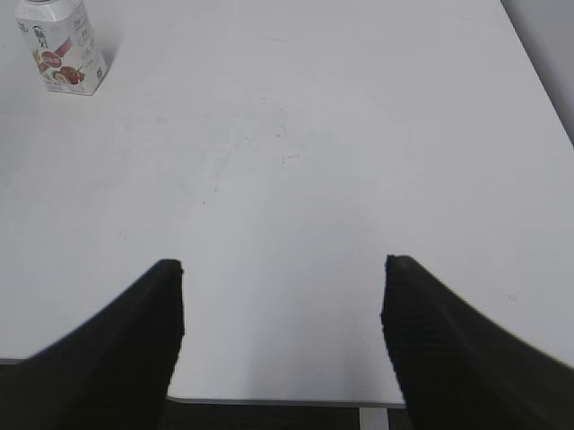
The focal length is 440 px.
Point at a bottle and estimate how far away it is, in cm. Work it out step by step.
Location: (55, 27)
Endpoints: (32, 55), (92, 33)
Span in pixels = √((92 − 32)² + (55 − 33)²) = 64 px
True span ≈ 6.3 cm
Distance from the camera = focal length × true span / span in pixels = 440 × 6.3 / 64 = 43.3 cm
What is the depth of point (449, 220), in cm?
41.6
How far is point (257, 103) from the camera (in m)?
0.506
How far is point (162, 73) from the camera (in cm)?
53.0
